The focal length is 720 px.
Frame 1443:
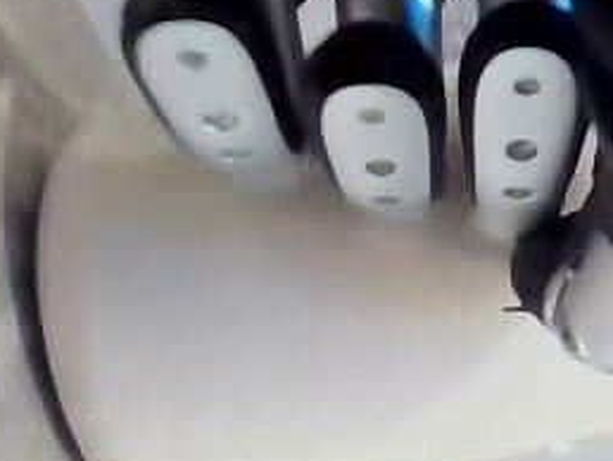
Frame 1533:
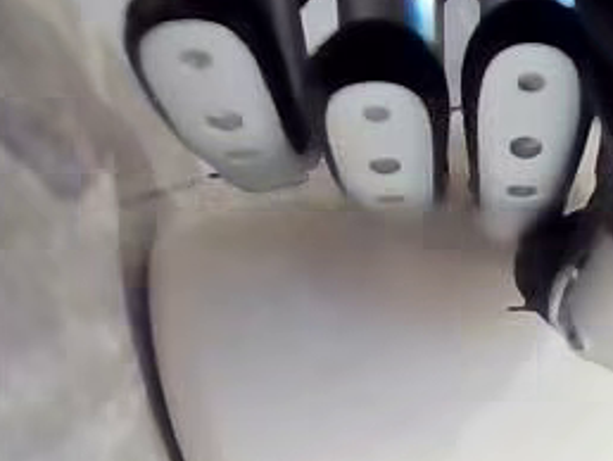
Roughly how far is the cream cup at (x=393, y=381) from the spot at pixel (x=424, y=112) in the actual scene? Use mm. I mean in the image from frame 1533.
Approx. 49 millimetres.

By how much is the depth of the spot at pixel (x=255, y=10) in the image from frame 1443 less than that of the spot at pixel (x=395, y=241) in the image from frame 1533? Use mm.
37 millimetres.

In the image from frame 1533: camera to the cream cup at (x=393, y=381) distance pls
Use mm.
Approx. 130 millimetres.

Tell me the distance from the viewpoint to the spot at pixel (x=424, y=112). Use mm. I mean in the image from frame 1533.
Approx. 108 millimetres.

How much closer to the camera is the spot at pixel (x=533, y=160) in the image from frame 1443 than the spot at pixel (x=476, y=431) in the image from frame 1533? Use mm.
26 millimetres.

